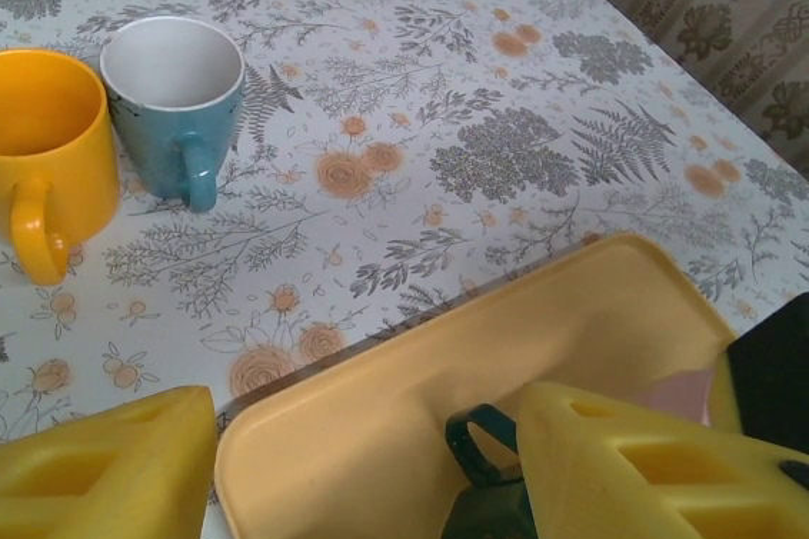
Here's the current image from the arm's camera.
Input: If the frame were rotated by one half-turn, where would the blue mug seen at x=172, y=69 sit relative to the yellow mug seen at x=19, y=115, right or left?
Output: left
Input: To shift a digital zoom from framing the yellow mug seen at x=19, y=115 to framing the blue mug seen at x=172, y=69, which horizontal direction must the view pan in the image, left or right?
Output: right
